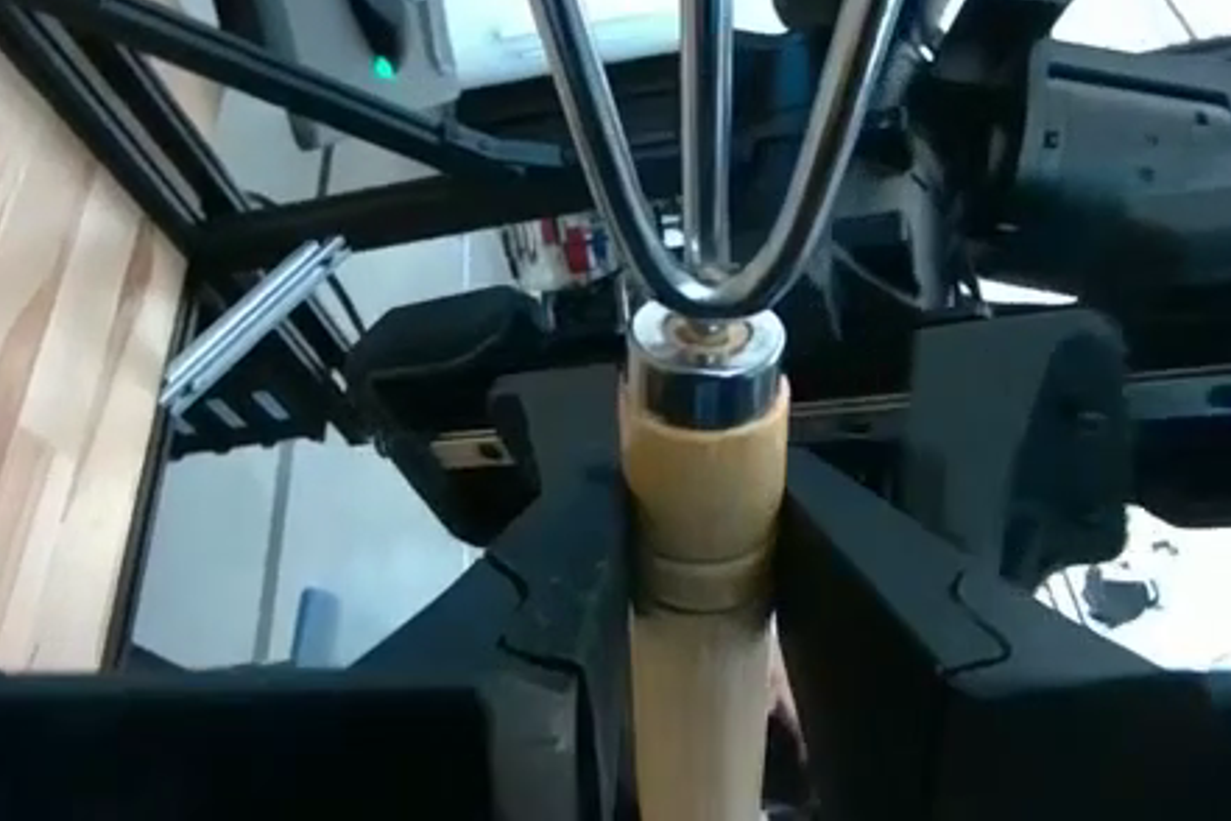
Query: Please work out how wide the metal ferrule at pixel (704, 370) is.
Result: Roughly 0.010 meters
